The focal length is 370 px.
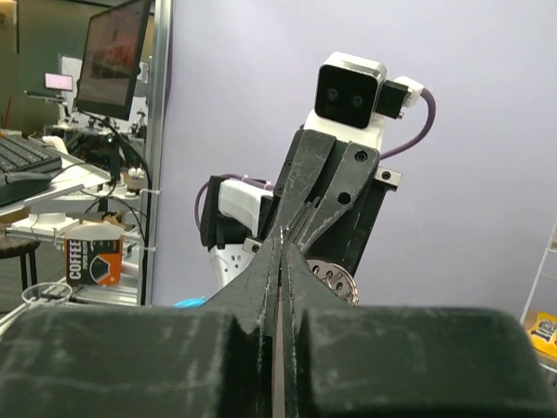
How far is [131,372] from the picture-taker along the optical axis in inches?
1.23

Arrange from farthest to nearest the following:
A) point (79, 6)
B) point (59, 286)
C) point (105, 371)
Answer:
point (79, 6) > point (59, 286) > point (105, 371)

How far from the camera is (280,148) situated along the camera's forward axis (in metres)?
0.76

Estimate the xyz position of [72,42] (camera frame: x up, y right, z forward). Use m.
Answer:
(2.060, -2.554, 4.508)

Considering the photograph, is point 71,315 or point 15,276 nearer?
point 71,315

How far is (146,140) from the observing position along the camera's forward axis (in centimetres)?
75.2

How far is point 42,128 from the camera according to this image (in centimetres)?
464.6

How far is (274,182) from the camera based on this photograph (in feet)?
2.56

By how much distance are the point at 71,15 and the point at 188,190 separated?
4930 millimetres

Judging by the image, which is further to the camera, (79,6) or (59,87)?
(79,6)

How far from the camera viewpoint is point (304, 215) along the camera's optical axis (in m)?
0.21

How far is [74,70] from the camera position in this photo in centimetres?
419.1

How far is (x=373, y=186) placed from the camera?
0.25 m

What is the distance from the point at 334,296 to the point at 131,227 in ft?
3.42

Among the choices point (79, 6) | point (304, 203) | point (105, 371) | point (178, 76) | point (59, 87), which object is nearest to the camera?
point (105, 371)

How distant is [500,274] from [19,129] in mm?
5533

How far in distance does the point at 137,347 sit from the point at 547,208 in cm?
96.9

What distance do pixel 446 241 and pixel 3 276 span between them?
273.1cm

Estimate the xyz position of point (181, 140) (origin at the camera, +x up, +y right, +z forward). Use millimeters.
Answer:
(144, -202, 765)

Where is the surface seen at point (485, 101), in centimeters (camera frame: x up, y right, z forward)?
(22.1, 42.9, 73.5)

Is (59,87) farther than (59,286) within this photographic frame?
Yes

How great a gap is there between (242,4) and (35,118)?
499.3 cm

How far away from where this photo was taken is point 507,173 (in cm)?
77.1
